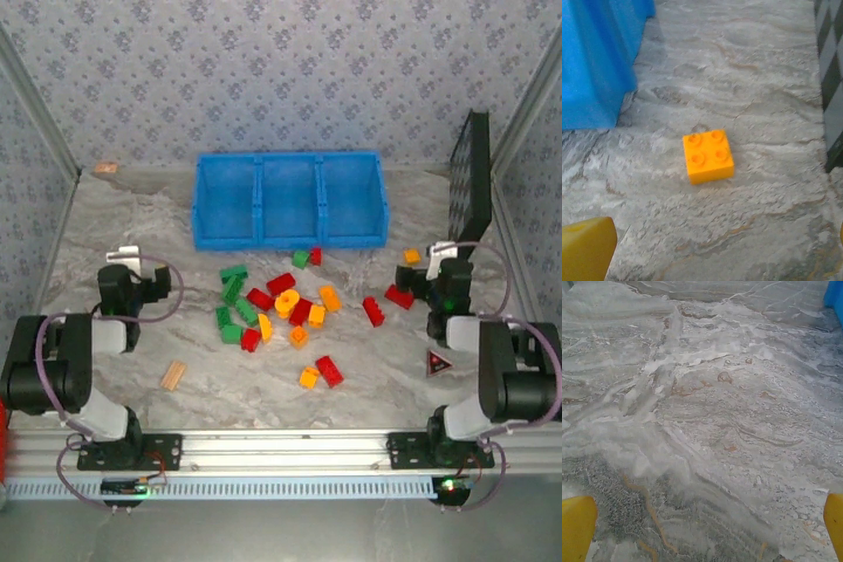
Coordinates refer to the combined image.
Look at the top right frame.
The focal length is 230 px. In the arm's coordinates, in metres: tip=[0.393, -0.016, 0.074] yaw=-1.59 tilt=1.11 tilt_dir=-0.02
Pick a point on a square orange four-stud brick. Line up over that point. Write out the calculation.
Square orange four-stud brick: pixel (709, 154)
Going straight down, the gripper lands at: (728, 257)
Offset right in the image: about -0.013 m
Offset up in the image: about 0.061 m
Image right, in the arm's axes = (cos(yaw), sin(yaw)) = (cos(-1.59), sin(-1.59)) = (-0.019, -1.000)
Image up, in the arm's axes = (-sin(yaw), cos(yaw)) = (1.000, -0.019)
Move = offset right * image right + offset up * image up = -0.013 * (-0.019, -1.000) + 0.061 * (1.000, -0.019) = (0.061, 0.012) m
Target = tip + move = (0.393, -0.016) + (0.061, 0.012) = (0.454, -0.004) m
Length of the move = sqrt(0.061^2 + 0.012^2) = 0.062 m
Lined up to begin with (within 0.02 m)? 0.062 >= 0.02, so no
